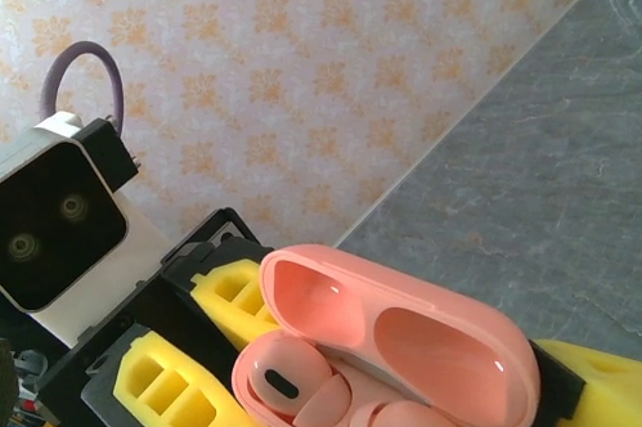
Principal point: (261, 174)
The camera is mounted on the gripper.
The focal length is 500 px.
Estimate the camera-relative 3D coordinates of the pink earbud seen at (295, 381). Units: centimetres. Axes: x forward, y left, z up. [9.9, -0.7, -4.1]
